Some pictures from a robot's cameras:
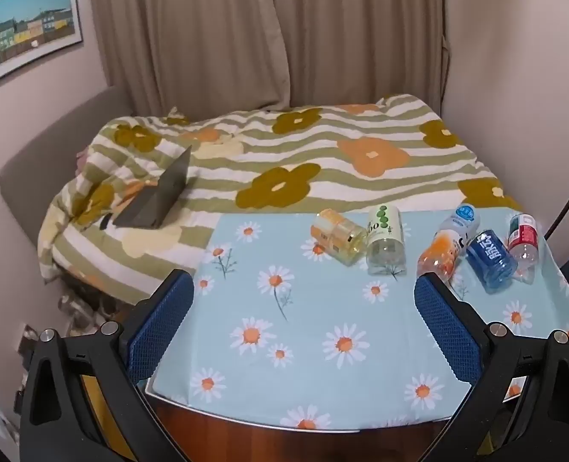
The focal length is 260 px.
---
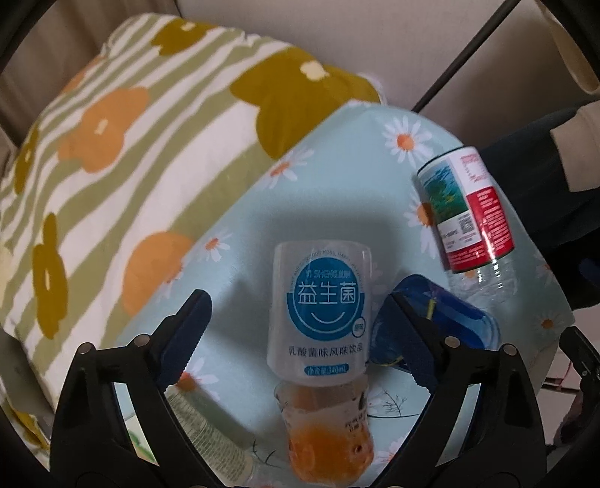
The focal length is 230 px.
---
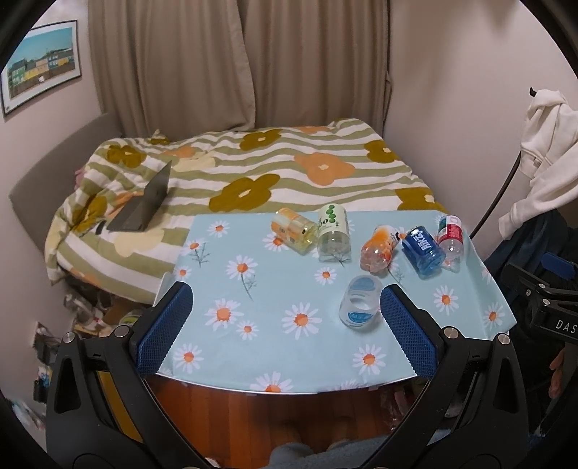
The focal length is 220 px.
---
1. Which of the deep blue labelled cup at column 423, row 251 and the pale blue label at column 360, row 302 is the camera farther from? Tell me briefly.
The deep blue labelled cup is more distant.
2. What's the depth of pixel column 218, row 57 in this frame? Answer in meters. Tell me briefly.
Somewhere near 1.115 m.
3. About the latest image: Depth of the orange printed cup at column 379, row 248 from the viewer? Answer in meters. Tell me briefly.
Close to 0.375 m.
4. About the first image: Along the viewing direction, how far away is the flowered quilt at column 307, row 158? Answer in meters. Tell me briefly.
Close to 0.970 m.
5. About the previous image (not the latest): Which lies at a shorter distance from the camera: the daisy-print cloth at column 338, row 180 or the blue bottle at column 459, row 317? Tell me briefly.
the blue bottle
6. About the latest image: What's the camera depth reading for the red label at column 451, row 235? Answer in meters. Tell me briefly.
The red label at column 451, row 235 sits about 0.387 m away.
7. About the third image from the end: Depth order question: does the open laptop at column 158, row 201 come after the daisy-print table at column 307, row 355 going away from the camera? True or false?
true
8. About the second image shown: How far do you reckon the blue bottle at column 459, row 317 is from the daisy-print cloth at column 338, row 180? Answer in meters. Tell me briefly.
0.139 m
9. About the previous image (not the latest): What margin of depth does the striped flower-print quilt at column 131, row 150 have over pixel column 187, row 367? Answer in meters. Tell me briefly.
It's 0.234 m farther away.
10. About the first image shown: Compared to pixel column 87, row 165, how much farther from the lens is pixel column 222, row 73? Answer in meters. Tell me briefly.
About 0.463 m.
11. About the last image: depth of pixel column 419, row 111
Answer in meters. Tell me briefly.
Close to 1.008 m.
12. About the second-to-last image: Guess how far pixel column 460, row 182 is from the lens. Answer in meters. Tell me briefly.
It's 0.137 m away.
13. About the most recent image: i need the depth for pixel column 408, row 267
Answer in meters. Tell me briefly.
It's 0.406 m away.
